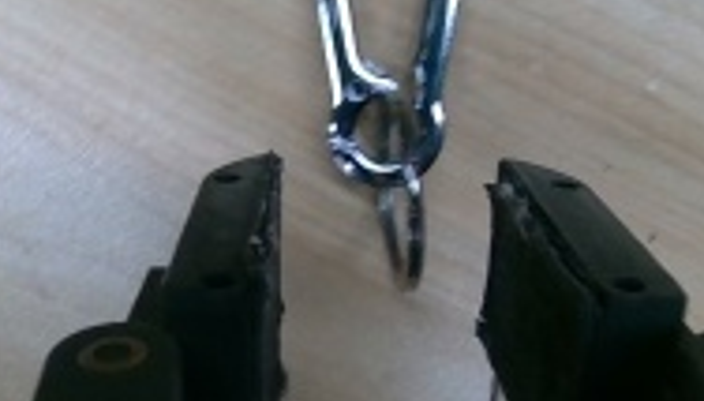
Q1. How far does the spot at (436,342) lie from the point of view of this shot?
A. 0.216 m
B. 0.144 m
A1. B. 0.144 m

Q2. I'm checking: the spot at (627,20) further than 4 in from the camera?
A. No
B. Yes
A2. B. Yes

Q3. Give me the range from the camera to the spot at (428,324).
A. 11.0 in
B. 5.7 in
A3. B. 5.7 in

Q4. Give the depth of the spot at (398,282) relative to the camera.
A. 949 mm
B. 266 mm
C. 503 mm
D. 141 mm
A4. D. 141 mm

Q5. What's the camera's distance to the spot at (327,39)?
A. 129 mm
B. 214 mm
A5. A. 129 mm

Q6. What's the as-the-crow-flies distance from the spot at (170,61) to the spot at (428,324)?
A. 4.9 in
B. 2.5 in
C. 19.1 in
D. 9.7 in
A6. B. 2.5 in

